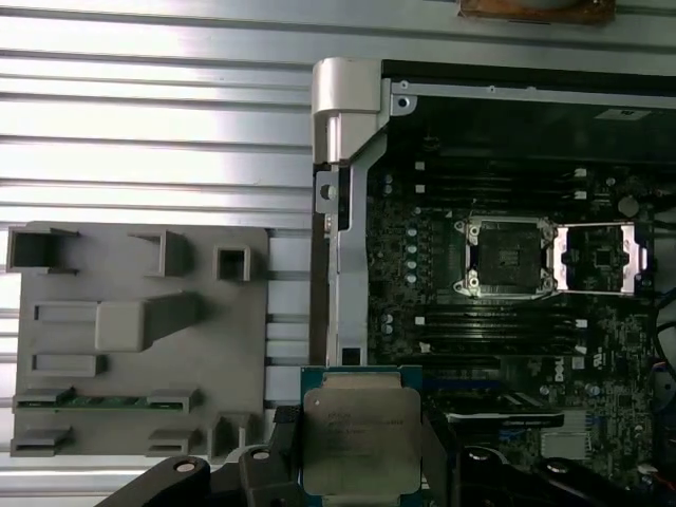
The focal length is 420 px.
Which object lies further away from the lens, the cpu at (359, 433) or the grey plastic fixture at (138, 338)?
My answer is the grey plastic fixture.
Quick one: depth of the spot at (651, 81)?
It's roughly 23.8 cm from the lens.
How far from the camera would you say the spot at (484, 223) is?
About 38.2 cm.
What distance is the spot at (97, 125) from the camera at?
Estimated at 38.8 cm.
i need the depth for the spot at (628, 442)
It's roughly 38.6 cm from the lens.
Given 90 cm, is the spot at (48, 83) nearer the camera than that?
yep
